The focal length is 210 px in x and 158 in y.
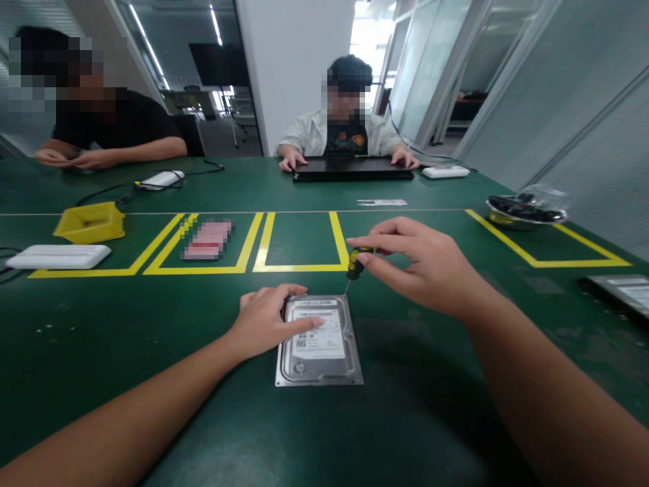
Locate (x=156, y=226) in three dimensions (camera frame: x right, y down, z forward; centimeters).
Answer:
(-42.2, -5.8, 50.5)

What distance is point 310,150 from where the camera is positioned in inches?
42.43

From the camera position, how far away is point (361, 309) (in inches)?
13.68

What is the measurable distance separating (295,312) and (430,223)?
478 millimetres

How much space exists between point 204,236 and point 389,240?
43.9 centimetres

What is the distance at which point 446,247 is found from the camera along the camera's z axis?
18.0 cm

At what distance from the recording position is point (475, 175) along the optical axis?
0.847 m

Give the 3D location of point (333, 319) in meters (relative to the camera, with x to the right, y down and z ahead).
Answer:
(0.012, 0.144, 0.302)

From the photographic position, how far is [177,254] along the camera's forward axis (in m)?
0.424

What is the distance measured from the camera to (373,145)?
108.3 centimetres

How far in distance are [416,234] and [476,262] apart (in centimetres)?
35.0

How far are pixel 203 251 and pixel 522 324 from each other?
1.598ft

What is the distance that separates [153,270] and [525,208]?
83.0 cm

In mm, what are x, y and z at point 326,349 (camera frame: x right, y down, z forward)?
(3, 180, 269)

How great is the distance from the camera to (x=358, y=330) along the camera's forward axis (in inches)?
12.64

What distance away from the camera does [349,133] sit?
1.055m

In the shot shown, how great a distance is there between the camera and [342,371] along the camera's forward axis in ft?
0.823

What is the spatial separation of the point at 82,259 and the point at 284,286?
395 millimetres
